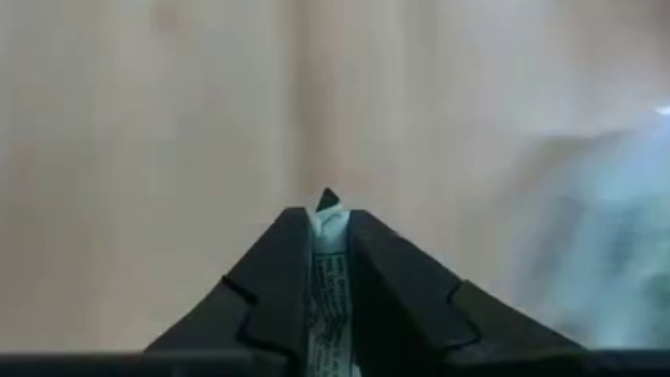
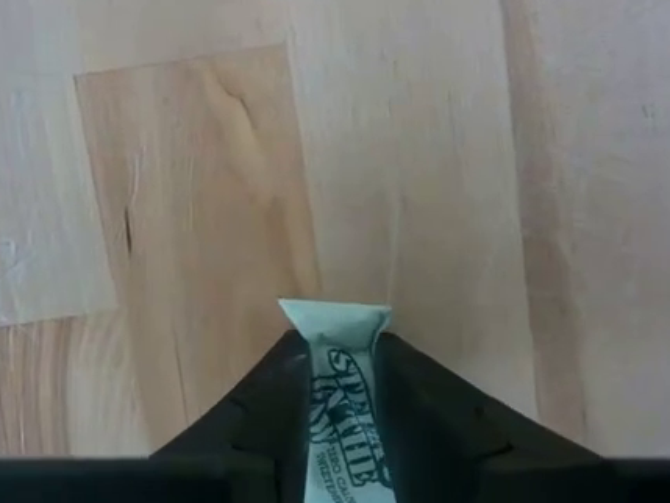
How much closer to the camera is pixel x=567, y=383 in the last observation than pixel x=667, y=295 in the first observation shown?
9.5 cm
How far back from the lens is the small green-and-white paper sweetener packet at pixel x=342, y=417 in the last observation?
Approx. 10.4 cm
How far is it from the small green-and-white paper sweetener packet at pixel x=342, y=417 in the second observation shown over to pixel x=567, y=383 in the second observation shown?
Approx. 5.2 cm
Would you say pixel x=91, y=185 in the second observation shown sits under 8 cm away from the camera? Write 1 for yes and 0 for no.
0
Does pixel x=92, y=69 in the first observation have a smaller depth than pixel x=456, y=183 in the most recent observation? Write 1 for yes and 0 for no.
0
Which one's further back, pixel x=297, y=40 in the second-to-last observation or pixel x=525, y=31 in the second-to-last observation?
Pixel x=525, y=31 in the second-to-last observation
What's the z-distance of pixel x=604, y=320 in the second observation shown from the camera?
Approx. 11.4 cm
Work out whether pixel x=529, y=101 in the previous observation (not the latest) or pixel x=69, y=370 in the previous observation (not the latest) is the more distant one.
Pixel x=529, y=101 in the previous observation (not the latest)
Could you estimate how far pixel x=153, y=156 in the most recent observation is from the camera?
Approx. 10.0 cm
